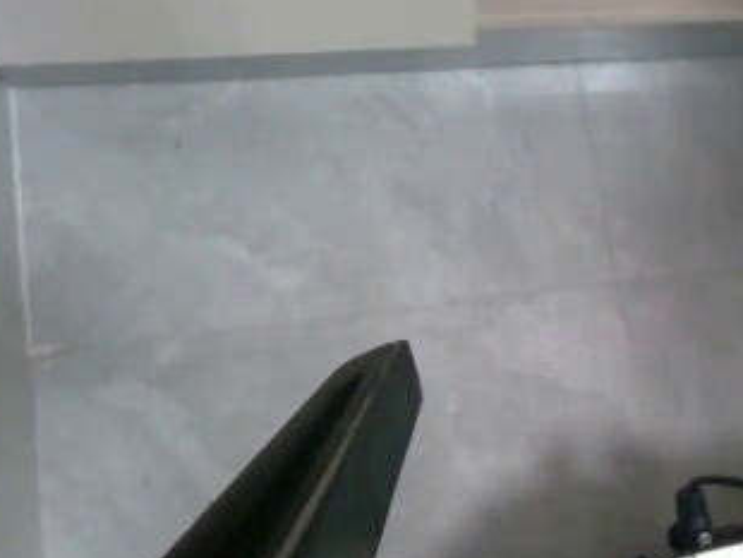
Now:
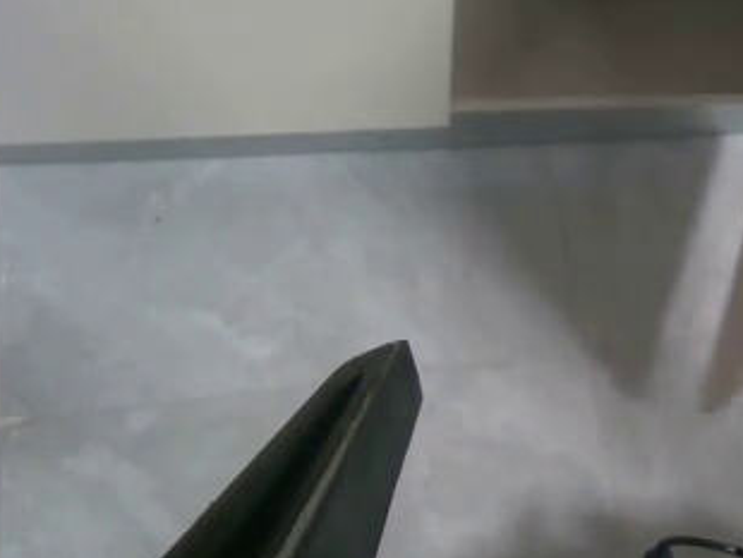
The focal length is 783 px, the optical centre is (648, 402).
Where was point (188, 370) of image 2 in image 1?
[215, 300]
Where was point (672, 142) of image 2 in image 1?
[712, 62]
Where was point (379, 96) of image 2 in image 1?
[402, 12]
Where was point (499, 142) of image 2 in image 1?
[528, 62]
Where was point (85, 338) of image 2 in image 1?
[111, 268]
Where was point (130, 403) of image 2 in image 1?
[159, 334]
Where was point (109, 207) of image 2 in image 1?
[130, 132]
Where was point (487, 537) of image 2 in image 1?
[518, 472]
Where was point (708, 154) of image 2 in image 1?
out of view
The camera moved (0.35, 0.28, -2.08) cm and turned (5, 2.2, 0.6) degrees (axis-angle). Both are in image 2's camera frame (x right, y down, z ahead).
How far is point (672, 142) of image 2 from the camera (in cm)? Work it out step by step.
Match in image 1: (712, 62)
Lens distortion: small
With the camera's turn undone = (712, 62) rotated by (-5, -2.2, -0.6) degrees = (677, 141)
Parallax in x = 677 − 672 = 5 px, too small to triangulate
Estimated depth ≈ 97.8 cm
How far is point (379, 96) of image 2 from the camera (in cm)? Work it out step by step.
Match in image 1: (402, 12)
Lens distortion: small
With the camera's turn undone = (402, 12) rotated by (-5, -2.2, -0.6) degrees = (375, 92)
Parallax in x = 375 − 379 = -4 px, too small to triangulate
Estimated depth ≈ 71.4 cm
